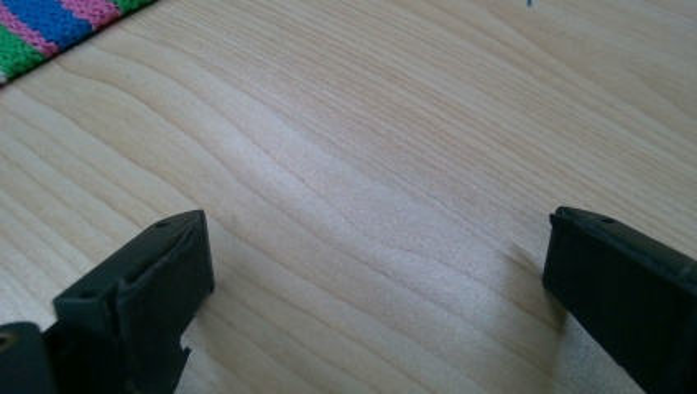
The range from the camera to the spot at <355, 87> is 131 mm.
Relative to the camera, the spot at <569, 99> sits at a depth of 130 mm.
Relative to the camera, the spot at <469, 30> sits at a depth of 146 mm.
The estimated depth of the spot at <129, 181> from the camera is 113 mm.
From where the picture was taken, the spot at <487, 127> is about 124 mm away.
The real-world distance between the spot at <423, 337> and the spot at <487, 127> is approximately 74 mm.
